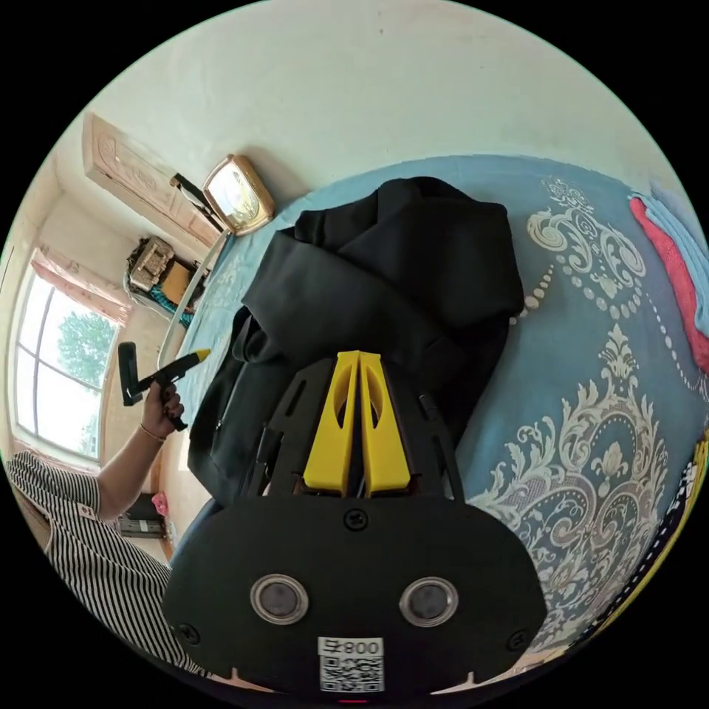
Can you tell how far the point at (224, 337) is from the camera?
55 cm
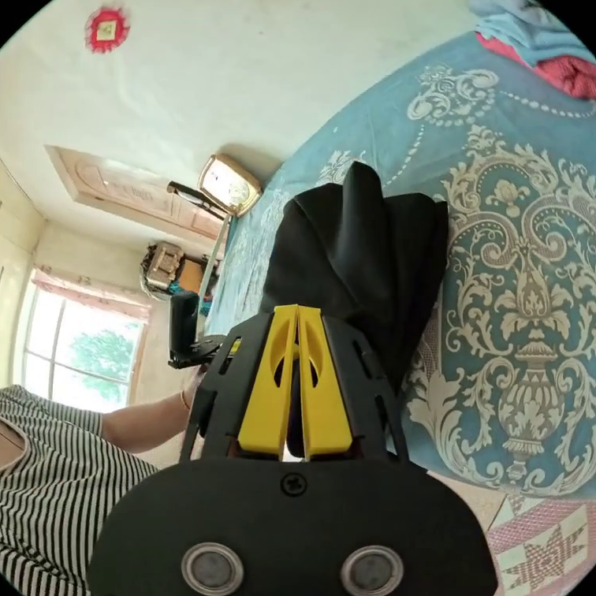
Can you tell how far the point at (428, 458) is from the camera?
18 cm
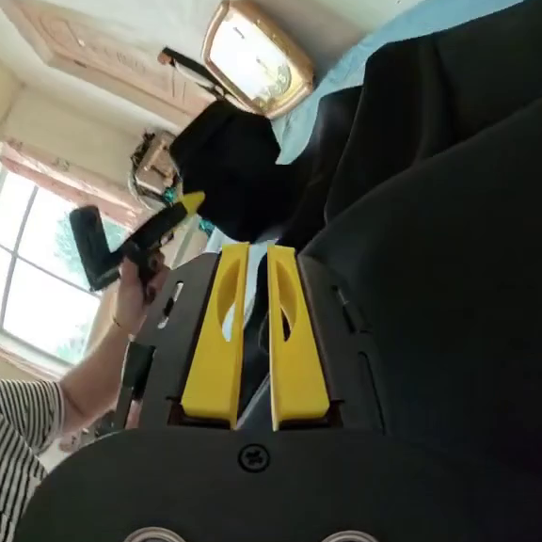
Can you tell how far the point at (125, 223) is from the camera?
262 cm
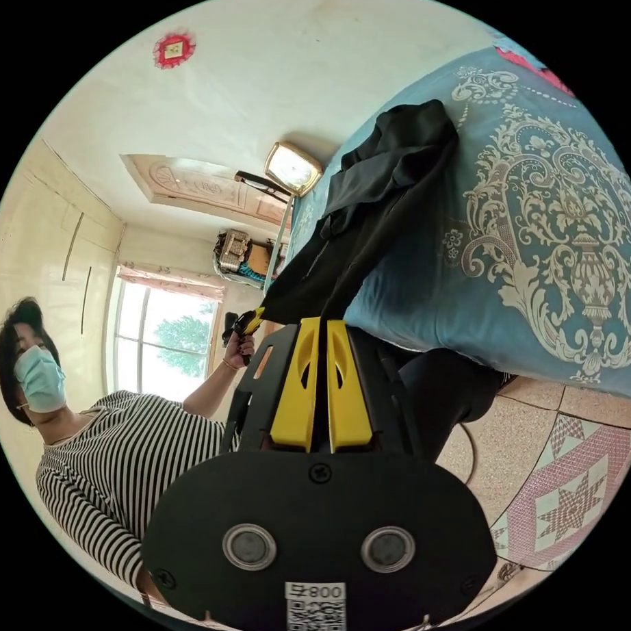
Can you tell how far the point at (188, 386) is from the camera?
308 cm
